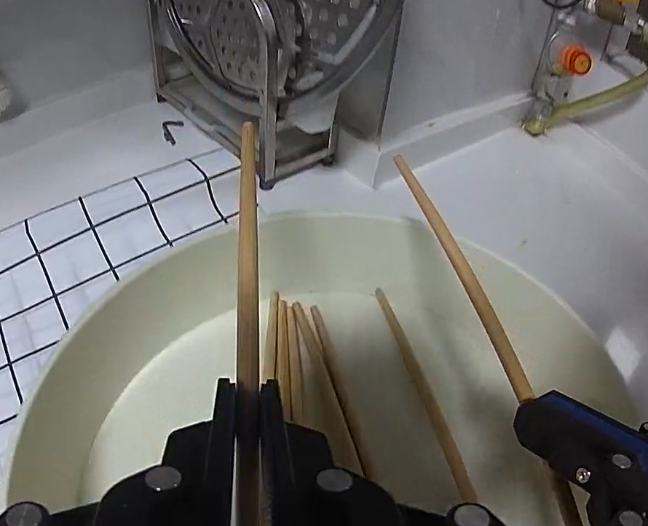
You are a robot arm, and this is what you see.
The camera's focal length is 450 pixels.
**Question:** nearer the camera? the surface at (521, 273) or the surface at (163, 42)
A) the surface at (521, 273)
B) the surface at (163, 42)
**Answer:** A)

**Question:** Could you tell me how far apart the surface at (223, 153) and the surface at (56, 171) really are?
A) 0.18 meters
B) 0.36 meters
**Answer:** A)

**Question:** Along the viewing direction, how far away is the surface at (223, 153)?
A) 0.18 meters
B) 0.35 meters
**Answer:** B)

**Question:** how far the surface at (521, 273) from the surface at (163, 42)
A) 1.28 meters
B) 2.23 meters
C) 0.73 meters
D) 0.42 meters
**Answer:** D)

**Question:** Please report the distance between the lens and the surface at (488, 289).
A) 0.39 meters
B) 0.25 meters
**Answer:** B)

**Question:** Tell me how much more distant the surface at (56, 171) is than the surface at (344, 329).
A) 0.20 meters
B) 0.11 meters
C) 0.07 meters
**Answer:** B)

